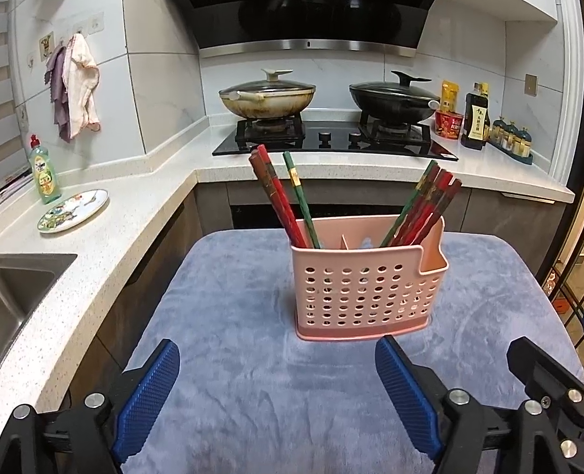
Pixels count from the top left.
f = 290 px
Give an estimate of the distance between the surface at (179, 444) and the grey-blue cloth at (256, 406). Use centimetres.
10.0
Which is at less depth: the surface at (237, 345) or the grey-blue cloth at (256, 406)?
grey-blue cloth at (256, 406)
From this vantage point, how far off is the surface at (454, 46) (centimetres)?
94.8
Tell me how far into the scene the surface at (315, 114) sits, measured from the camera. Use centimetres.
116.9
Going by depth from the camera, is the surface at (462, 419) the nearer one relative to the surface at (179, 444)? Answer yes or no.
Yes
